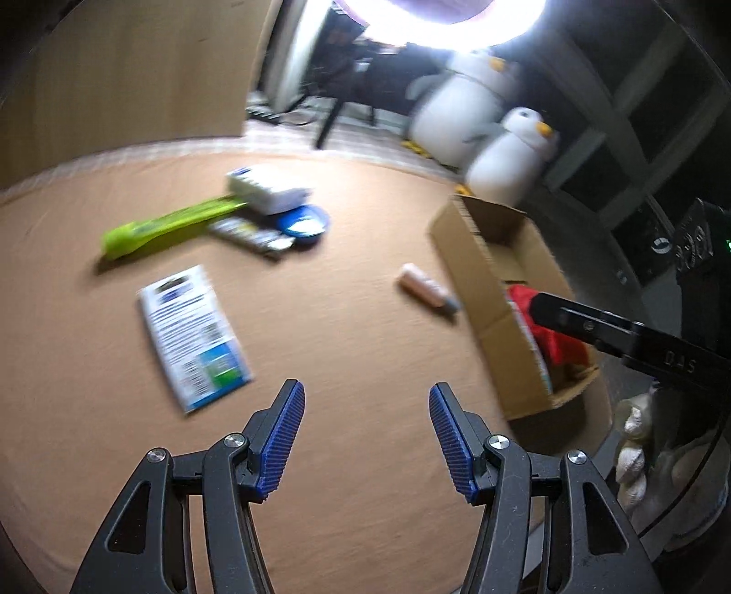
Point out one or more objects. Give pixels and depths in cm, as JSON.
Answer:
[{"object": "box", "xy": [484, 274], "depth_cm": 27.0}, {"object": "blue-and-white card pack", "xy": [194, 336], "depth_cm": 18.5}, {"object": "white packet", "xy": [270, 190], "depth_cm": 22.5}, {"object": "blue round case", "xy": [304, 224], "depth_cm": 25.9}, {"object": "lighter", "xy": [254, 236], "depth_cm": 23.8}]

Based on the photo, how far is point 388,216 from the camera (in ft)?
1.09

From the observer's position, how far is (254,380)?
192mm

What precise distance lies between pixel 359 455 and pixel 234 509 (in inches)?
6.32

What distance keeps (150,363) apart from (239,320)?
8.2 centimetres

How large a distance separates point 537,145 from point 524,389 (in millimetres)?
366

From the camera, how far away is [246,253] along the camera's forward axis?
0.24 metres

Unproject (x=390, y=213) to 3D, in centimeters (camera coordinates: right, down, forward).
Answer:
(2.9, -12.1, 33.9)

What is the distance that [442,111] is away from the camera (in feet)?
1.30

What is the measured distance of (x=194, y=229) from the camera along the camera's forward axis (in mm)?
228

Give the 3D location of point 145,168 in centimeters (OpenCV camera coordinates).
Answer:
(-27.5, -17.6, 23.6)

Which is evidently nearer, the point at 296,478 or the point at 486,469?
the point at 486,469

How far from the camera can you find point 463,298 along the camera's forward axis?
306 millimetres

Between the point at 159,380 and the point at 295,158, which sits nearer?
the point at 159,380

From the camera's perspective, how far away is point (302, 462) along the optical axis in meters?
0.18

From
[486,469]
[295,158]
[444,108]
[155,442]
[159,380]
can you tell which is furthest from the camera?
[444,108]

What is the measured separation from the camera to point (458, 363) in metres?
0.27

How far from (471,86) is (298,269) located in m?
0.44
